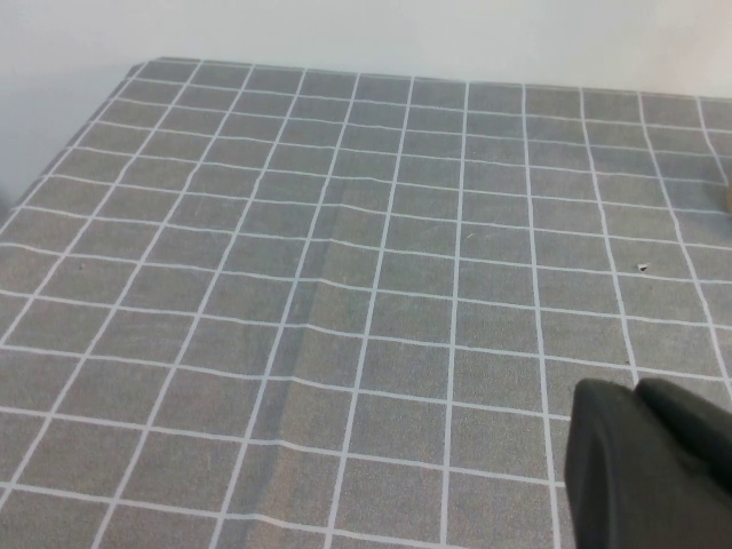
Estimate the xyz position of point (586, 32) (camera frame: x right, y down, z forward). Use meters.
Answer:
(0.185, -0.212, 0.598)

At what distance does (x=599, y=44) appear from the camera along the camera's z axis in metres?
0.605

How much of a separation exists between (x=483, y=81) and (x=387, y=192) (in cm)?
19.4

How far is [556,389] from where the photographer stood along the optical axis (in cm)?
38.3

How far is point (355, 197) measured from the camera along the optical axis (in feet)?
1.651

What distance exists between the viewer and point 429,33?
23.89 inches

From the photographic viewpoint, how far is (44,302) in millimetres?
413

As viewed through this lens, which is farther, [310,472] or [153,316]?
[153,316]

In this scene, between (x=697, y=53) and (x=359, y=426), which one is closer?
(x=359, y=426)

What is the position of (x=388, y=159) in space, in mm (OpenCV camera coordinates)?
(15, -95, 543)

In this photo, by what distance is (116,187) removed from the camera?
50.3 cm

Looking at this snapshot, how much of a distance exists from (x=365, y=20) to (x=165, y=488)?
43.5 cm

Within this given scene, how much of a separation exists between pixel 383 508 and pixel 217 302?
16.4cm

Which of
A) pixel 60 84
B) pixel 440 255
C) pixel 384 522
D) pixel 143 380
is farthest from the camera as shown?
pixel 60 84

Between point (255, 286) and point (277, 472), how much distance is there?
0.437ft

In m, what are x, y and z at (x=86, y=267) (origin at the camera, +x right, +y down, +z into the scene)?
(-0.176, -0.009, 0.438)

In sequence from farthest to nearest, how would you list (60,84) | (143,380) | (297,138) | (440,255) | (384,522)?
(60,84) → (297,138) → (440,255) → (143,380) → (384,522)

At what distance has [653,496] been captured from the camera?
0.258 ft

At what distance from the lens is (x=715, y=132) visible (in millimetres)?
590

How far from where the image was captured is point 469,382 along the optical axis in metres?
0.383

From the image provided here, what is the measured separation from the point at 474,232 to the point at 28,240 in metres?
0.295

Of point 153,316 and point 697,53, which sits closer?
point 153,316

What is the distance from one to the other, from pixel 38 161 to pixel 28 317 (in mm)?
382
